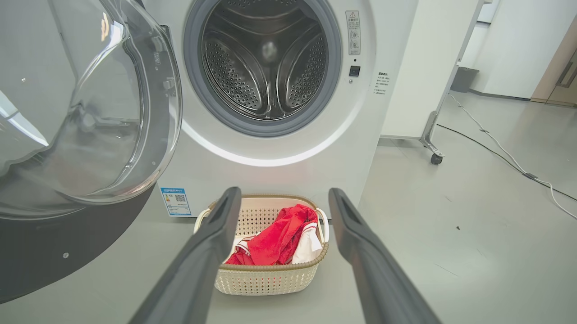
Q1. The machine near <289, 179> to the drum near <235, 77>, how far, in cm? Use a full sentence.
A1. A string stretched from the machine near <289, 179> to the drum near <235, 77> would measure 43.6 cm.

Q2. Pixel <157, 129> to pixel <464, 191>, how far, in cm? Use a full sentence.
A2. A string stretched from pixel <157, 129> to pixel <464, 191> would measure 109.2 cm.

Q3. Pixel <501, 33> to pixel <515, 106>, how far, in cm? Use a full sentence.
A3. A string stretched from pixel <501, 33> to pixel <515, 106> would measure 79.6 cm.

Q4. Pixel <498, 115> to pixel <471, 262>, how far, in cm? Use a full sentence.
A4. A string stretched from pixel <498, 115> to pixel <471, 262> would measure 196.9 cm.

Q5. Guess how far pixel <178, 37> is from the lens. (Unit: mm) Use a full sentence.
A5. Pixel <178, 37> is at a depth of 411 mm.

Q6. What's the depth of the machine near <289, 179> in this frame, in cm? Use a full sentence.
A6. In camera coordinates, the machine near <289, 179> has a depth of 58.1 cm.

